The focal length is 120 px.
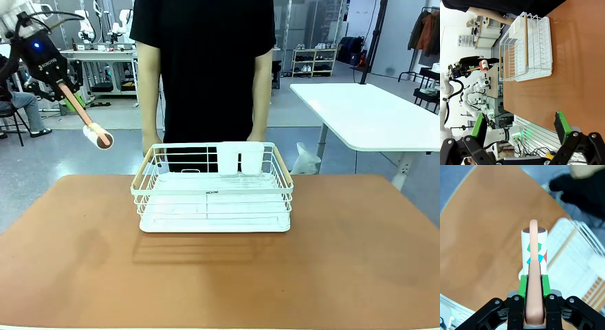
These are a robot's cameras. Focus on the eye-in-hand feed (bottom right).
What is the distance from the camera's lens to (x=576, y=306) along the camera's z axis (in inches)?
3.47

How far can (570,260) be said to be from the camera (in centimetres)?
54.7

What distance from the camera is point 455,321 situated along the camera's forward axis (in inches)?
21.10

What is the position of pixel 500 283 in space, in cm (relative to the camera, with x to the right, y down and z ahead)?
(-9.2, 14.6, 49.0)

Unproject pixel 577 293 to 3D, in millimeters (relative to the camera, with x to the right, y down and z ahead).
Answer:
(307, 263, 625)

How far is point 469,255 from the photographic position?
1.407ft

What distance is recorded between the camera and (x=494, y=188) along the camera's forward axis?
0.388 m

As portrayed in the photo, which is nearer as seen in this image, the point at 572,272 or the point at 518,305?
the point at 518,305

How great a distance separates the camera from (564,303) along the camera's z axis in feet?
0.322

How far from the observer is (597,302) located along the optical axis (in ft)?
2.403

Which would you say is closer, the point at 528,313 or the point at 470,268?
the point at 528,313

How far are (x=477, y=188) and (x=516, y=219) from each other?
0.176 metres

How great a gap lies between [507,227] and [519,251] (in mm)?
101

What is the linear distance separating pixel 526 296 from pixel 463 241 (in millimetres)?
372

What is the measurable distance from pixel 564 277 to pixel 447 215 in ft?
1.851

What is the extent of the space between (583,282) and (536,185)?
0.555 meters

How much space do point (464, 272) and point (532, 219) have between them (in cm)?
32.7

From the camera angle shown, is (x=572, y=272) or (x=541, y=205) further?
(x=572, y=272)

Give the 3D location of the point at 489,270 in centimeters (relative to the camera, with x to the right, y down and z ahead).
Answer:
(-12.7, 8.7, 46.4)

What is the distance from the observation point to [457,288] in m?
0.448

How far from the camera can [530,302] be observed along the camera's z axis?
104 millimetres

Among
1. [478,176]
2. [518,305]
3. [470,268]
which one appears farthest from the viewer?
[470,268]

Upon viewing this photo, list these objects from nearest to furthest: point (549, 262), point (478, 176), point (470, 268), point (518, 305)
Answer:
point (518, 305)
point (478, 176)
point (470, 268)
point (549, 262)
